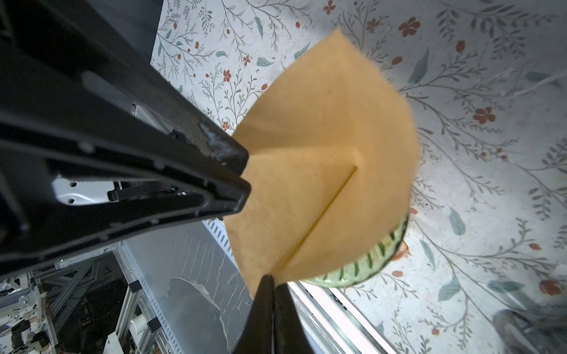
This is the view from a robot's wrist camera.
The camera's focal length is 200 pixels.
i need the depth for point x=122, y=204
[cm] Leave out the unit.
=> 7.0
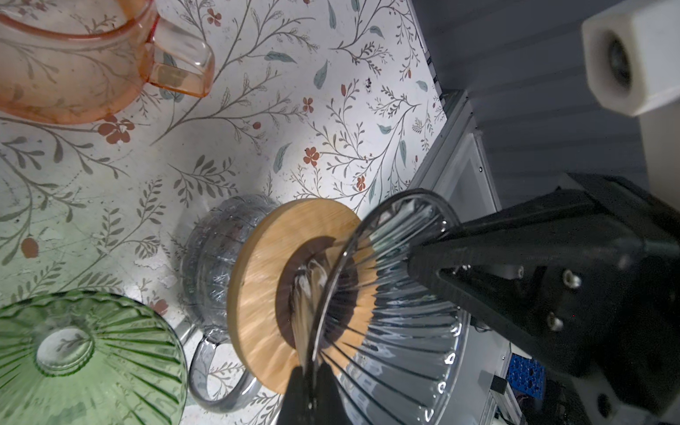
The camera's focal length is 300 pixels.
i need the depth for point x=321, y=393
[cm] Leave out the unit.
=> 7.9
